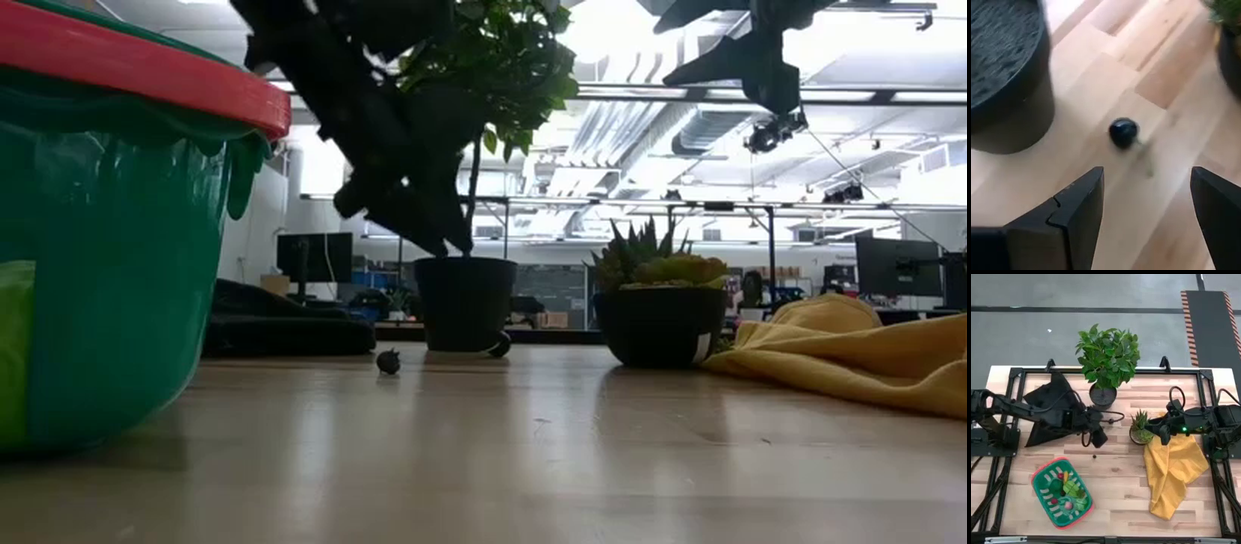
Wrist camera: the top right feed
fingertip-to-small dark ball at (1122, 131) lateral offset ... 16 millimeters to the left
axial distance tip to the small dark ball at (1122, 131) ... 90 millimeters
